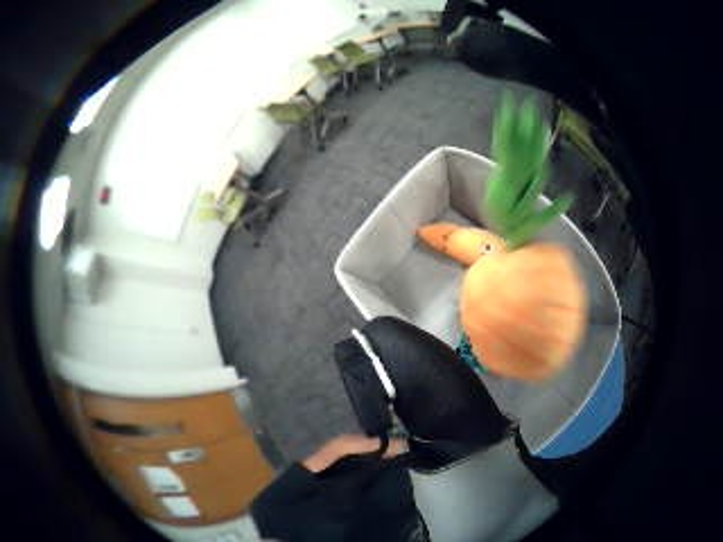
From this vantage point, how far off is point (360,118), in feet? approx. 5.1 feet
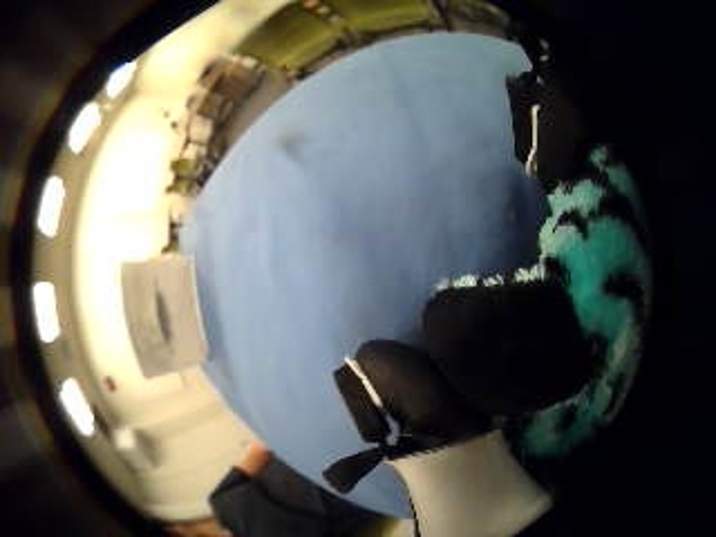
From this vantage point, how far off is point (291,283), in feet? approx. 0.4 feet
